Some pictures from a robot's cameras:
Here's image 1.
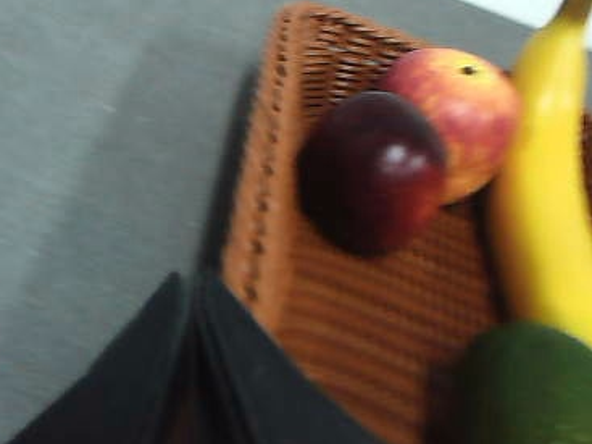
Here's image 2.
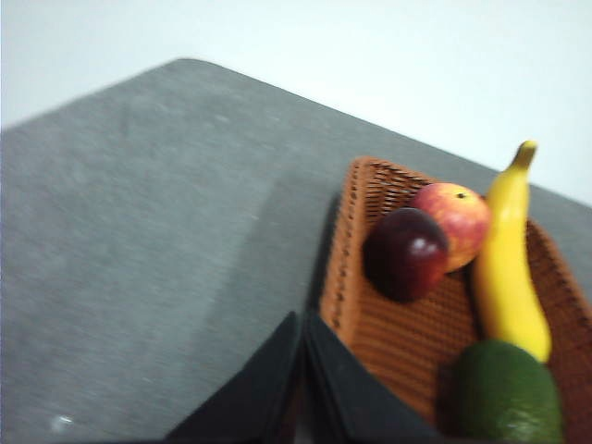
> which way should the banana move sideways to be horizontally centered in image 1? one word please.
left
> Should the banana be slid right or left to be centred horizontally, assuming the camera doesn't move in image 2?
left
